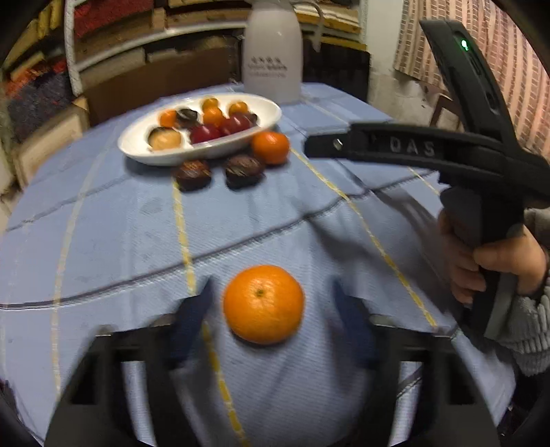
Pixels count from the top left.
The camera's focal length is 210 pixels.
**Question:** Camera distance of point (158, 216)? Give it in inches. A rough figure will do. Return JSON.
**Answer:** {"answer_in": 7}

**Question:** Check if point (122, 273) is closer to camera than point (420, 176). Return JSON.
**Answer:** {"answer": true}

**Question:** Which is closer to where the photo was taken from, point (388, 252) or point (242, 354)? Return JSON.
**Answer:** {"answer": "point (242, 354)"}

